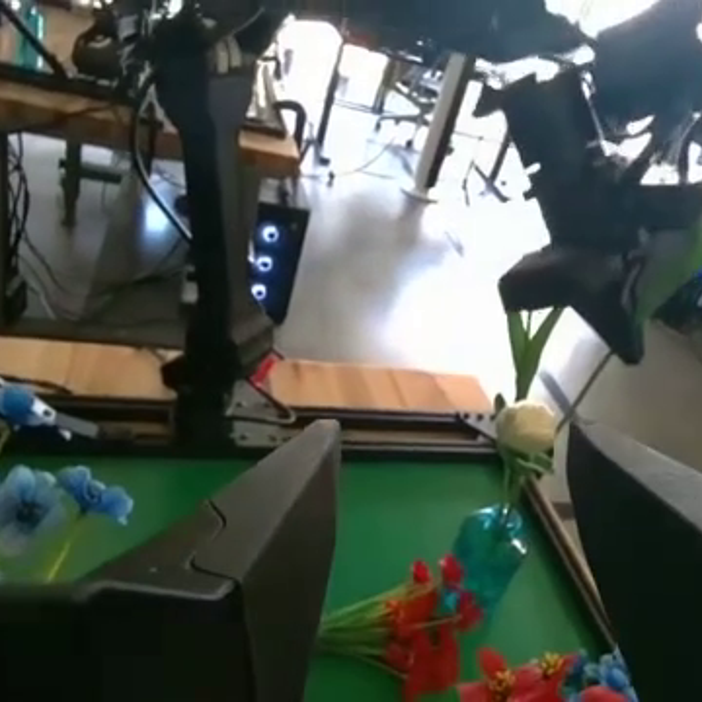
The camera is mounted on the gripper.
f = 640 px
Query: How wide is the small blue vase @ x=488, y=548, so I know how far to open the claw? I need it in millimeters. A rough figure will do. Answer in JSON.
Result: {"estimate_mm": 64}
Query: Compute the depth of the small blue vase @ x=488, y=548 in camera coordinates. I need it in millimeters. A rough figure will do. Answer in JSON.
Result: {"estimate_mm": 567}
